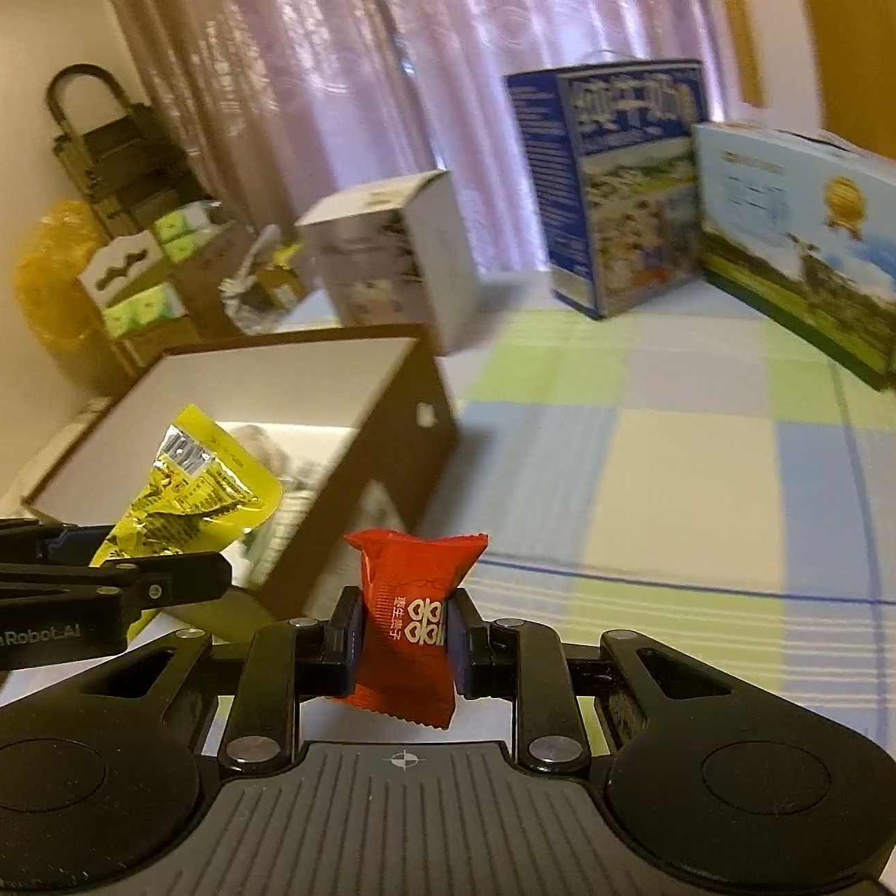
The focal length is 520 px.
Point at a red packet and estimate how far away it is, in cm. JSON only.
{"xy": [406, 679], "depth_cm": 12.9}
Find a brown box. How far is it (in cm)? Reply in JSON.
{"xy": [344, 380], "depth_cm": 46.4}
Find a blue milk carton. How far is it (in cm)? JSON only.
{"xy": [605, 135], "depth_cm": 39.2}
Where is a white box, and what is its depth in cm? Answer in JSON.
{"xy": [387, 244], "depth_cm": 47.7}
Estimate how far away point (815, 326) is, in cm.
38.0
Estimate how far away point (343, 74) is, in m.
1.21
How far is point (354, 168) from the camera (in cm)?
146.1
